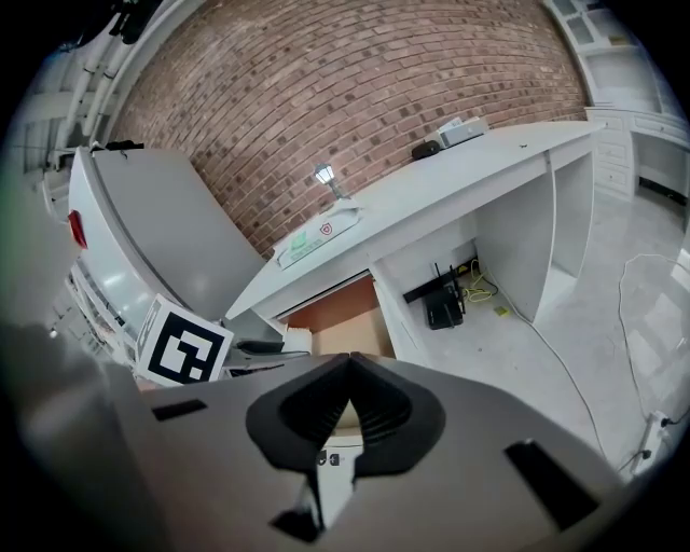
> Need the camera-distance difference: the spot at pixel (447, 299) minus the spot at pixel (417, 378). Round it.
by 77 cm
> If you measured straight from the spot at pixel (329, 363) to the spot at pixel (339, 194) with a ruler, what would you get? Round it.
Somewhere around 65 cm.
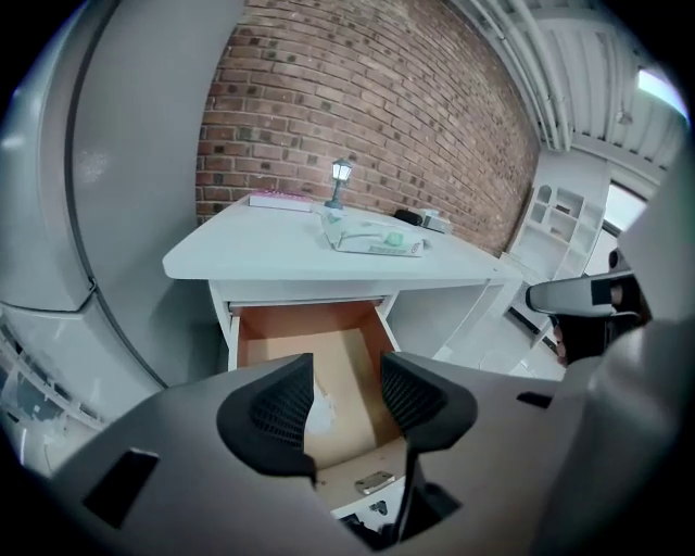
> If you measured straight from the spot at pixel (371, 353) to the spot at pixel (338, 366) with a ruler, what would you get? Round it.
Somewhere around 9 cm.
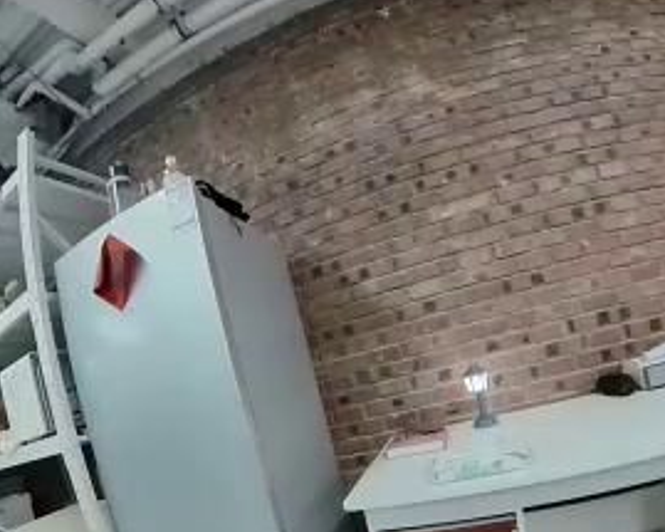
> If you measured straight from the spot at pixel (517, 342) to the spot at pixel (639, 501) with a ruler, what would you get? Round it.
Somewhere around 64 cm.
